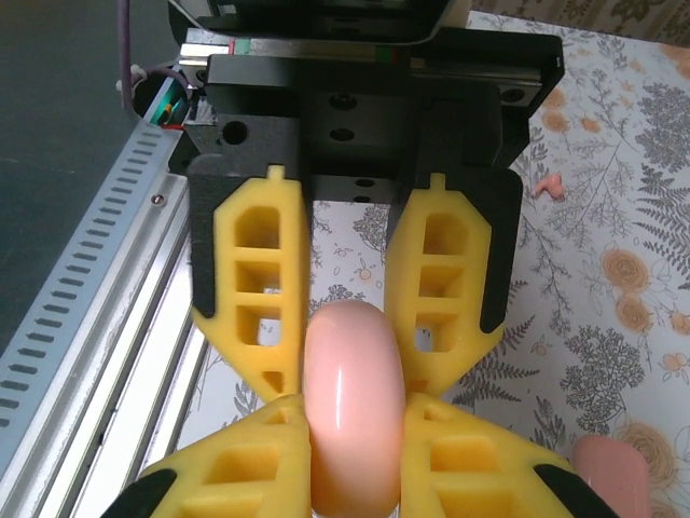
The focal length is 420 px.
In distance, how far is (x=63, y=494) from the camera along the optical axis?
246mm

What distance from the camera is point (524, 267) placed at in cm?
35.0

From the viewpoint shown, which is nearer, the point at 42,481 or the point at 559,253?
the point at 42,481

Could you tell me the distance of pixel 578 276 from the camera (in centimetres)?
34.9

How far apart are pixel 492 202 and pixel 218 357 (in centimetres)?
24.4

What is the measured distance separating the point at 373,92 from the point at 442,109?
0.66 inches

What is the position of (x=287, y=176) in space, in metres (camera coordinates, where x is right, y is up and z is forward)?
(-0.014, 0.019, 0.098)

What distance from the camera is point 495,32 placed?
103 mm

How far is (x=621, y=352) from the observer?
31.9 cm

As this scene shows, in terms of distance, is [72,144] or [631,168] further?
[631,168]

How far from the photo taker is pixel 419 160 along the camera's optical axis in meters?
0.10

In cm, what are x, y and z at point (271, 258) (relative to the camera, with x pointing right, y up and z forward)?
(-1.8, 0.0, 9.9)

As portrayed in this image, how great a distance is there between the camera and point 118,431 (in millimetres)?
265

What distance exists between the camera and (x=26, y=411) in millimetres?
266

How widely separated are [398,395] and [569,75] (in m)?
0.53

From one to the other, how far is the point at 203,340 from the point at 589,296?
30.4 cm

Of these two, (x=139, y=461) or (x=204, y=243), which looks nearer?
(x=204, y=243)
